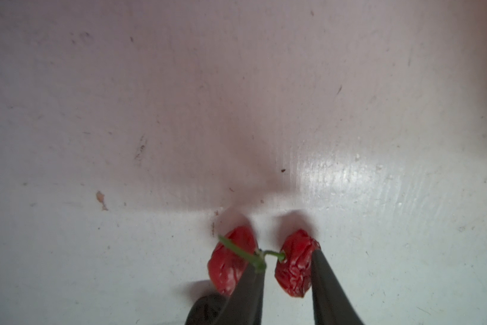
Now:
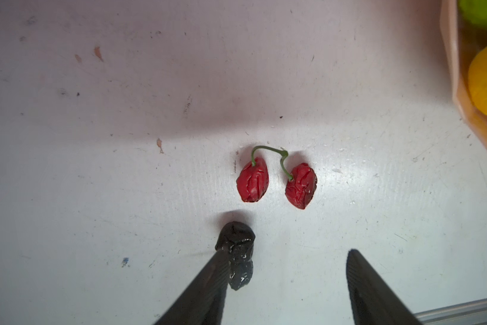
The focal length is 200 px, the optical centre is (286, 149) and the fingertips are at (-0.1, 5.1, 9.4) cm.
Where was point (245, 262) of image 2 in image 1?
out of view
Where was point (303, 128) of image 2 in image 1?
[314, 186]
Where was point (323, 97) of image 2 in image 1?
[348, 145]
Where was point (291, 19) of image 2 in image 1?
[311, 26]
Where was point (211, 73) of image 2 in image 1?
[177, 103]
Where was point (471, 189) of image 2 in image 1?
out of view
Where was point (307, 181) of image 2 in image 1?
[307, 259]
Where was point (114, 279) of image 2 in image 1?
out of view
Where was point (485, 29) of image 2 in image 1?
out of view
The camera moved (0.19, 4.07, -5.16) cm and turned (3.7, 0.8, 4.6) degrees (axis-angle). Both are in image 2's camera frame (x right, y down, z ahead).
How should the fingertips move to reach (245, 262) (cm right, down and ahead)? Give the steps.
Same point in image 1: out of view, so can't triangulate
Estimated depth ≈ 16.9 cm
Right of the camera ≈ -3.4 cm
Down from the camera ≈ 8.9 cm
Offset = (right, down, depth) − fingertips = (-3.4, 8.9, 16.9) − (-0.1, 5.1, 9.4) = (-3.3, 3.8, 7.5) cm
Would the fingertips close on that exact spot? no
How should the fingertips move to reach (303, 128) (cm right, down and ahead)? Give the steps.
Same point in image 1: (314, 186)
Lens distortion: small
With the camera's turn undone = (314, 186) rotated by (-3.7, -0.8, -4.6) degrees = (315, 197)
Disparity in y = 197 − 128 = 69 px
Pixels from centre = 197 − 149 = 48 px
Depth = (focal length × move down − pixels from centre × move ahead) ÷ disparity = (200 × 4.07 − 48 × (-5.16)) ÷ 69 = (814 − (-247.68)) ÷ 69 = 1061.68 ÷ 69 = 15.4 cm
Right of the camera = (x − centre x) × depth ÷ focal length = (303 − 286) × 15.4 ÷ 200 = 1.3 cm
Down from the camera = (y − centre y) × depth ÷ focal length = (128 − 149) × 15.4 ÷ 200 = -1.6 cm
Offset = (right, down, depth) − fingertips = (1.3, -1.6, 15.4) − (-0.1, 5.1, 9.4) = (1.4, -6.7, 6.0) cm
Would the fingertips close on that exact spot? no
